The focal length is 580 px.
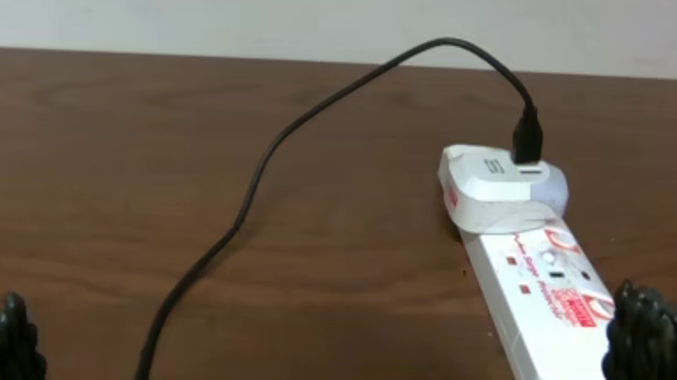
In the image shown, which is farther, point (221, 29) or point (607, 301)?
point (221, 29)

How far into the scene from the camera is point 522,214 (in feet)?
1.109

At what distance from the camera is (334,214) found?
0.393m

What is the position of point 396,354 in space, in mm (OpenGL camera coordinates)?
(29, -84, -302)

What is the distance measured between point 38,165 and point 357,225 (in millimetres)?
244

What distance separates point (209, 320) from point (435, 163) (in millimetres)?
224

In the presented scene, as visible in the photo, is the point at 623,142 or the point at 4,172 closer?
the point at 4,172

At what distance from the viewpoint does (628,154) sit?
19.02 inches

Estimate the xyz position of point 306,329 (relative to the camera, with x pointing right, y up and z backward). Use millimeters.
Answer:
(-17, -74, -311)

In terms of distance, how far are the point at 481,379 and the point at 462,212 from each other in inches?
3.69

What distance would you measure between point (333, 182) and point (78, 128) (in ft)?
0.725

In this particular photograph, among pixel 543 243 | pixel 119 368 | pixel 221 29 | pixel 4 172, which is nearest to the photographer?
pixel 119 368

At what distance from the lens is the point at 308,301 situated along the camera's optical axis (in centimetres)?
32.8

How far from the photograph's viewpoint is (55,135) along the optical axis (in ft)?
1.494

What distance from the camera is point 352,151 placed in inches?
18.20

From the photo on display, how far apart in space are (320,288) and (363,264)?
3.4 cm

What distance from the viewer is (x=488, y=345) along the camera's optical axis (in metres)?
0.311

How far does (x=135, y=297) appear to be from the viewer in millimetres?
320

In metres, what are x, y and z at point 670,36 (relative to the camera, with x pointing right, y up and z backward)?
(0.356, 0.165, -0.617)

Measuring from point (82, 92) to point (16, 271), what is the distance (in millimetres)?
237

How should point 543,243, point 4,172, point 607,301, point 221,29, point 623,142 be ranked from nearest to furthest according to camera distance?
point 607,301, point 543,243, point 4,172, point 623,142, point 221,29

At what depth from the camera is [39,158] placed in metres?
0.425

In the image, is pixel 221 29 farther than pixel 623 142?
Yes
